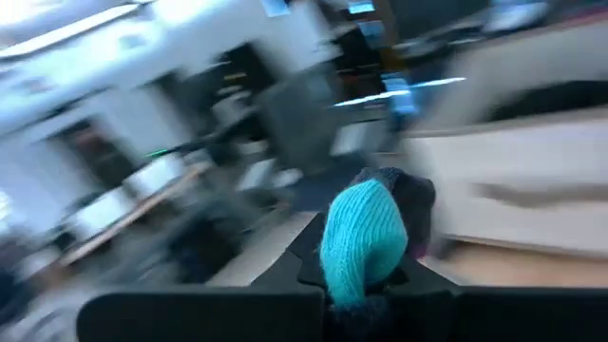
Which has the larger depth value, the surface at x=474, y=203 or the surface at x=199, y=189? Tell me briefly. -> The surface at x=199, y=189 is further away.
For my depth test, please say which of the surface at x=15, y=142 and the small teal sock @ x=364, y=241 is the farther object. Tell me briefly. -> The surface at x=15, y=142, by depth.
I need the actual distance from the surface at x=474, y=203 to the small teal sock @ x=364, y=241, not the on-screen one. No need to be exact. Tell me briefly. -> Approximately 438mm.
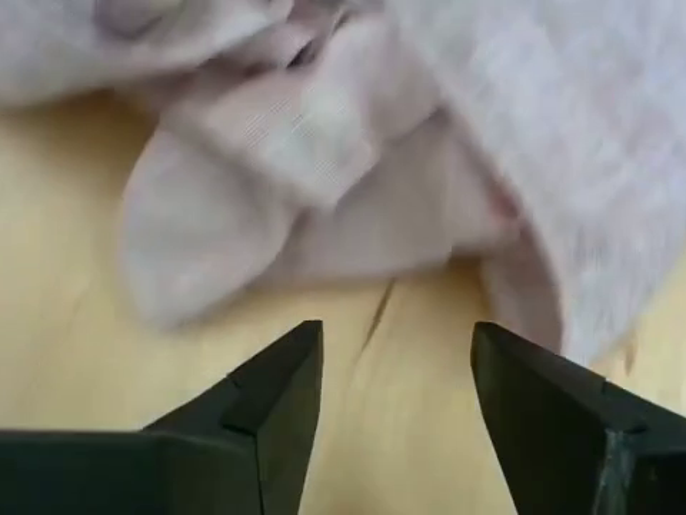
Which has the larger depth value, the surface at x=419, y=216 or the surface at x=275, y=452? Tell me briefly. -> The surface at x=419, y=216 is further away.
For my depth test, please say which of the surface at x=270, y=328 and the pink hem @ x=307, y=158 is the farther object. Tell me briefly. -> The surface at x=270, y=328, by depth.
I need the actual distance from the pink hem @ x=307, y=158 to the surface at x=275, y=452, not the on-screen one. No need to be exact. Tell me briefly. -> Approximately 87mm.
